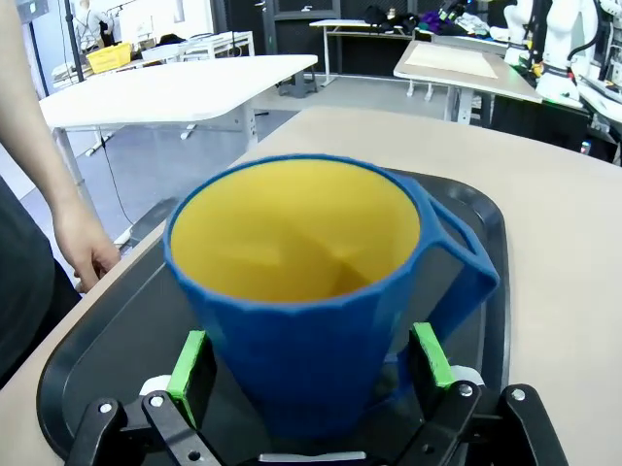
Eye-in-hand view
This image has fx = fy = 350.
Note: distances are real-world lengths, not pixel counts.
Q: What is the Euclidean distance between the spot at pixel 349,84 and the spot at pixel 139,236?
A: Approximately 3329 millimeters.
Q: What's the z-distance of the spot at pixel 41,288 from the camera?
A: Approximately 267 millimeters.
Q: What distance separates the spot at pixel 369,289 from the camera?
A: Approximately 78 millimeters.
